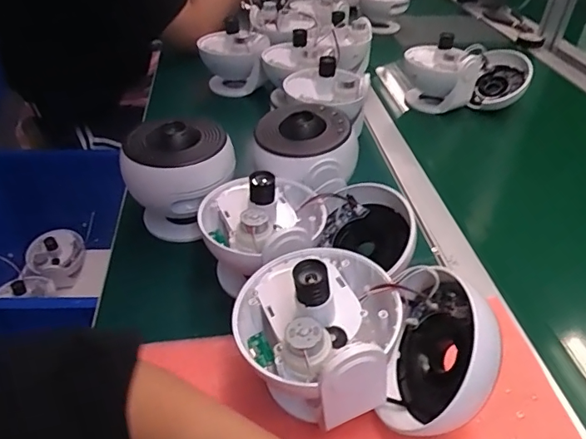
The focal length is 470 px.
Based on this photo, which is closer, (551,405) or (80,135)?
(551,405)

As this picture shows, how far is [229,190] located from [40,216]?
0.731 meters

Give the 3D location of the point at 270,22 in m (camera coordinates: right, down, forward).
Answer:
(-0.039, -0.351, 0.840)

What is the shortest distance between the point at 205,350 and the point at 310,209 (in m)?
0.164

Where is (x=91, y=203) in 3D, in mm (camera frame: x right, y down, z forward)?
(-434, -35, 1010)

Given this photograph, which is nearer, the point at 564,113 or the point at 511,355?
the point at 511,355

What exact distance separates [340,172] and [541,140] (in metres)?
0.875

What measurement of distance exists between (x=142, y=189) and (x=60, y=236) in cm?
65.5

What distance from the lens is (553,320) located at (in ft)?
4.439

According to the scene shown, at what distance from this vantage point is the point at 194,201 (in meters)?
0.475

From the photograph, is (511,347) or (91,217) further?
(91,217)

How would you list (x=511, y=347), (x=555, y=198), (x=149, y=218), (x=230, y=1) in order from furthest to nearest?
(x=555, y=198) → (x=230, y=1) → (x=149, y=218) → (x=511, y=347)

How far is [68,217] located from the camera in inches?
40.45

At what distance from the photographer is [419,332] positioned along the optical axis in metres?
0.378

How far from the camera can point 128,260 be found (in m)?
0.520

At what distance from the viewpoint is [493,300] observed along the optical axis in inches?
17.58

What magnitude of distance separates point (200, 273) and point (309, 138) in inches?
7.74

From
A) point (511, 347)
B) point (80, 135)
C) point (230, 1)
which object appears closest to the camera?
point (511, 347)

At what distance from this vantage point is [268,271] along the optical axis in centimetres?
37.1

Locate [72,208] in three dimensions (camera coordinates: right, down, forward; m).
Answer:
(-0.477, -0.024, 1.015)

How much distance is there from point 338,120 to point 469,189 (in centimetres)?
85.8

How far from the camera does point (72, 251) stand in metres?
1.040

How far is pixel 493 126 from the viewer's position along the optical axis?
1139 millimetres
